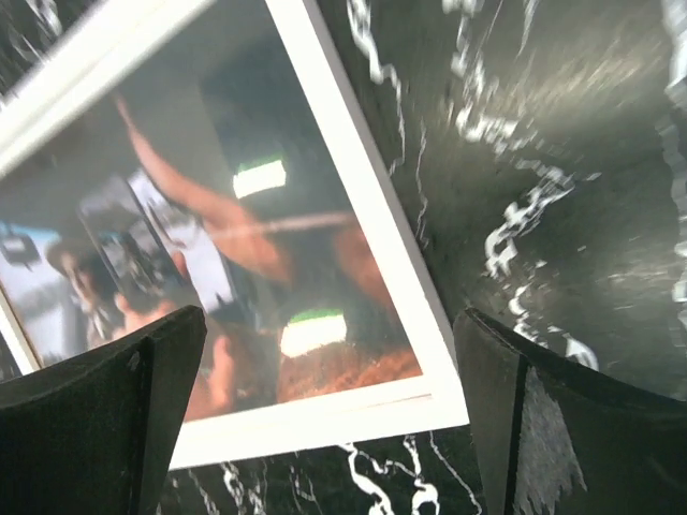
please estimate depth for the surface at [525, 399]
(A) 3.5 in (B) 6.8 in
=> A
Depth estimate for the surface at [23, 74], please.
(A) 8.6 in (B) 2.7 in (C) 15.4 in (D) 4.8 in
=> C
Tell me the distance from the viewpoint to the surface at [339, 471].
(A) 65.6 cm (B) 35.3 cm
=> B
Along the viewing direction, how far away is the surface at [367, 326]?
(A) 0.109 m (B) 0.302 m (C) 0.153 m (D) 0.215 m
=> B
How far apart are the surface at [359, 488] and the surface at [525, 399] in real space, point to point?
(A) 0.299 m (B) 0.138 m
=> A
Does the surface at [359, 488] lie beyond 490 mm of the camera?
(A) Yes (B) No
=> B
